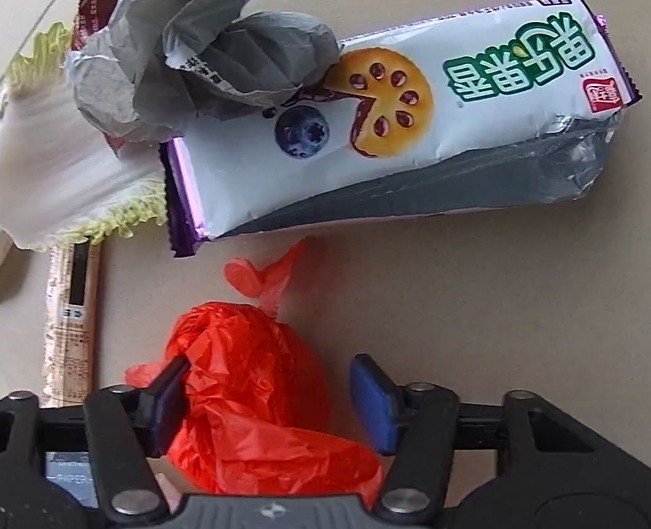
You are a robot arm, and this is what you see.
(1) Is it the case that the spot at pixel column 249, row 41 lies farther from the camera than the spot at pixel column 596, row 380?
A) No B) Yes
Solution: A)
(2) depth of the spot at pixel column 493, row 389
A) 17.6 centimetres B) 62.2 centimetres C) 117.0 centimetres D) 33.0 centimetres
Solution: A)
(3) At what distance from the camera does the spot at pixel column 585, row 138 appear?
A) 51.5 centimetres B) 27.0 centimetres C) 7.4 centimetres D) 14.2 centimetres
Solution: D)
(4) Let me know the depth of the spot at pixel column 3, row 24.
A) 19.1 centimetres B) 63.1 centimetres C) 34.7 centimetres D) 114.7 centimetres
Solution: A)
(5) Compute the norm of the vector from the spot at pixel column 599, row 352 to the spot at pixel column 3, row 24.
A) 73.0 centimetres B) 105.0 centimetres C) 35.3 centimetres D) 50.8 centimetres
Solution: C)
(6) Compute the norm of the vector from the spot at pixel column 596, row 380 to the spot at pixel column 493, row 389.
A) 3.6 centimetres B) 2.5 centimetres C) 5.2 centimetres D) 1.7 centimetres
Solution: C)
